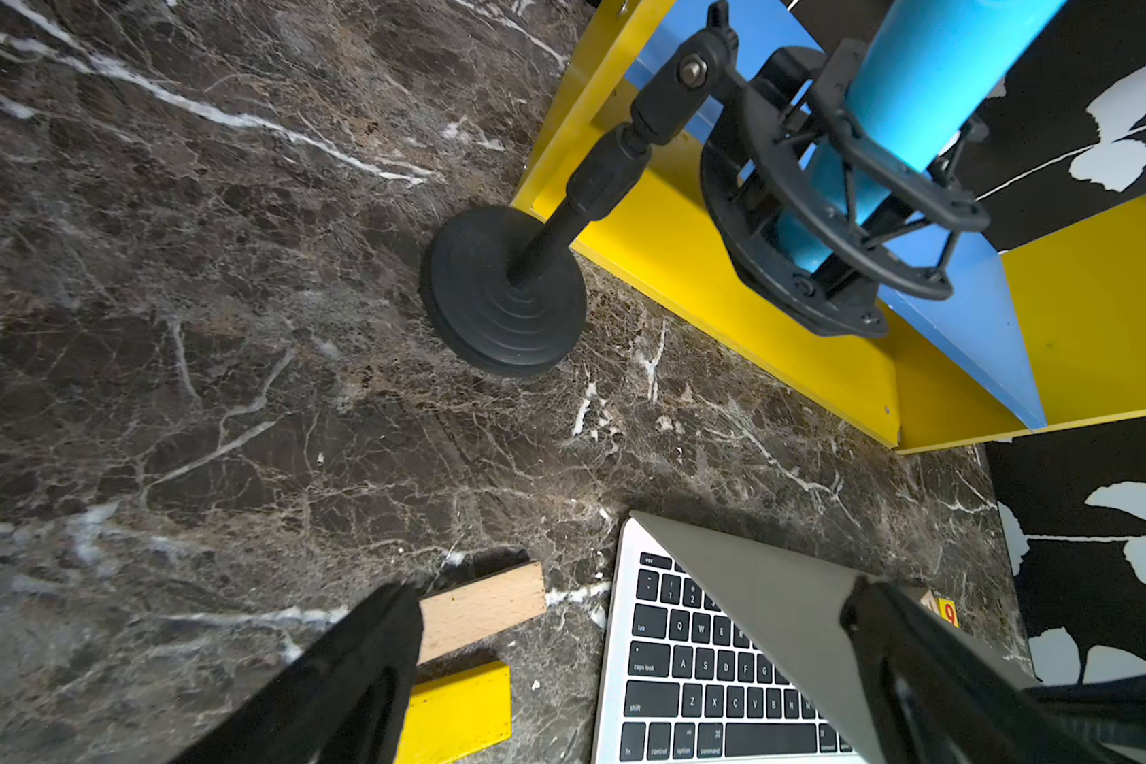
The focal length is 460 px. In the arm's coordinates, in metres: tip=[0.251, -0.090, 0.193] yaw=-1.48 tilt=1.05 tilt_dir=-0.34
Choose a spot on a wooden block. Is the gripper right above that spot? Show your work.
Wooden block: at (470, 612)
Going straight down, the gripper lands at: (422, 587)
Gap right in the image ≈ 0.021 m
Gap up in the image ≈ -0.011 m
Image right, in the arm's axes = (cos(yaw), sin(yaw)) = (cos(-1.48), sin(-1.48)) = (0.091, -0.996)
Image up, in the arm's axes = (-sin(yaw), cos(yaw)) = (0.996, 0.091)
Move = gap right · image right + gap up · image up = 0.021 · (0.091, -0.996) + (-0.011) · (0.996, 0.091) = (-0.009, -0.022) m
Target = tip + move = (0.251, -0.090) + (-0.009, -0.022) = (0.242, -0.112) m
Distance to move = √((-0.009)² + (-0.022)²) = 0.024 m
Lined up (within 0.02 m)? 0.024 ≥ 0.02, so no
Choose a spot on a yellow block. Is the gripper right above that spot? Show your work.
Yellow block: at (457, 717)
Going straight down, the gripper lands at: (422, 587)
Gap right in the image ≈ 0.022 m
Gap up in the image ≈ -0.050 m
Image right, in the arm's axes = (cos(yaw), sin(yaw)) = (cos(-1.48), sin(-1.48)) = (0.091, -0.996)
Image up, in the arm's axes = (-sin(yaw), cos(yaw)) = (0.996, 0.091)
Move = gap right · image right + gap up · image up = 0.022 · (0.091, -0.996) + (-0.050) · (0.996, 0.091) = (-0.048, -0.026) m
Target = tip + move = (0.251, -0.090) + (-0.048, -0.026) = (0.203, -0.116) m
Distance to move = √((-0.048)² + (-0.026)²) = 0.055 m
Lined up (within 0.02 m)? 0.055 ≥ 0.02, so no
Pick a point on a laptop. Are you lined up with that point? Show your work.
Laptop: at (729, 677)
Going straight down, the gripper lands at: (422, 587)
Gap right in the image ≈ 0.207 m
Gap up in the image ≈ -0.055 m
Image right, in the arm's axes = (cos(yaw), sin(yaw)) = (cos(-1.48), sin(-1.48)) = (0.091, -0.996)
Image up, in the arm's axes = (-sin(yaw), cos(yaw)) = (0.996, 0.091)
Move = gap right · image right + gap up · image up = 0.207 · (0.091, -0.996) + (-0.055) · (0.996, 0.091) = (-0.036, -0.211) m
Target = tip + move = (0.251, -0.090) + (-0.036, -0.211) = (0.215, -0.301) m
Distance to move = √((-0.036)² + (-0.211)²) = 0.214 m
Lined up (within 0.02 m)? 0.214 ≥ 0.02, so no
